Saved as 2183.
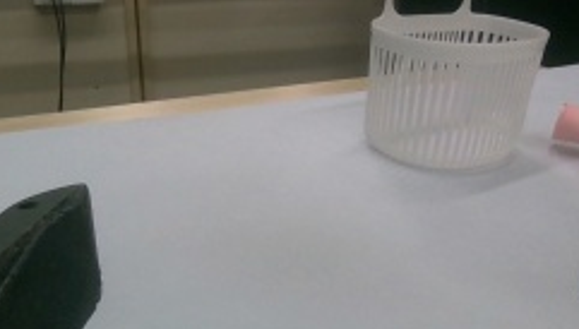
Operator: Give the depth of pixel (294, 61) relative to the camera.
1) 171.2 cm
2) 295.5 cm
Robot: 1)
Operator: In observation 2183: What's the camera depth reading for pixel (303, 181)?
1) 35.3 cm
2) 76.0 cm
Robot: 1)
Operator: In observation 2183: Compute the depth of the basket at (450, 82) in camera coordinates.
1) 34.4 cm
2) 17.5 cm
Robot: 1)
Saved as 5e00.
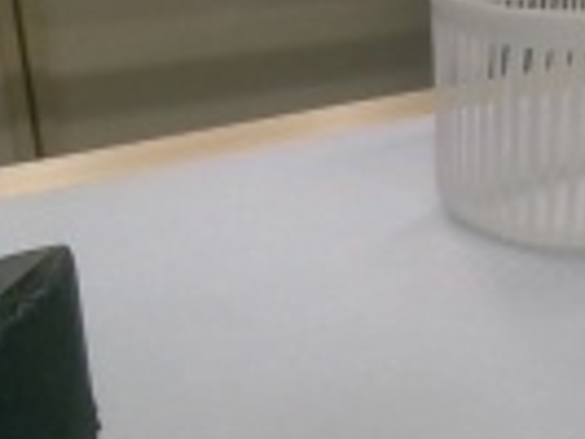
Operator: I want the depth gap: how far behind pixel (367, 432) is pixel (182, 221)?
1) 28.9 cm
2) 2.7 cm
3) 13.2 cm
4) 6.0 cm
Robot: 3)
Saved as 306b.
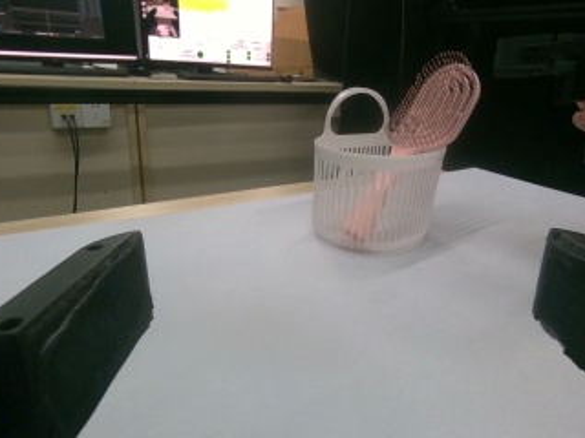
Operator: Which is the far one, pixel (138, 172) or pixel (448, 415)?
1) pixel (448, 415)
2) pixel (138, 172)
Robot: 2)
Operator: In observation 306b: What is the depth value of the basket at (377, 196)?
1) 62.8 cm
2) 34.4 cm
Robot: 2)
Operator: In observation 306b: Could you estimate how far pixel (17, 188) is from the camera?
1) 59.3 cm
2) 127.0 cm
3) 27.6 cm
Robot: 2)
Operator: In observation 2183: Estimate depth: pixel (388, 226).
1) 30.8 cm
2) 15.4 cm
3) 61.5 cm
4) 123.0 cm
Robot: 1)
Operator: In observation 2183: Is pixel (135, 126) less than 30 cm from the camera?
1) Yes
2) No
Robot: 2)
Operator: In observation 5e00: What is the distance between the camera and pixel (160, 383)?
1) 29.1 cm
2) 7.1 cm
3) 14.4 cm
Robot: 1)
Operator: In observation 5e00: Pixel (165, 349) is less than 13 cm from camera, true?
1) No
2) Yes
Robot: 1)
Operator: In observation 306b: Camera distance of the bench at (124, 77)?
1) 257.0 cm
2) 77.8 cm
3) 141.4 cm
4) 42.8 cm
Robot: 3)
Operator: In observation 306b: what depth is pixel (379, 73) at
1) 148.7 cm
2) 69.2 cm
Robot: 1)
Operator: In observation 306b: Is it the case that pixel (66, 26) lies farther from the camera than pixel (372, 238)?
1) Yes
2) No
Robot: 1)
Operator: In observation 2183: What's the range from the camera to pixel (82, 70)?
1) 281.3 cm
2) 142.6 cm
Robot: 2)
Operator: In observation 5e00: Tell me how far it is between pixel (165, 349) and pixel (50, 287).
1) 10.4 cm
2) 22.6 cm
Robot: 2)
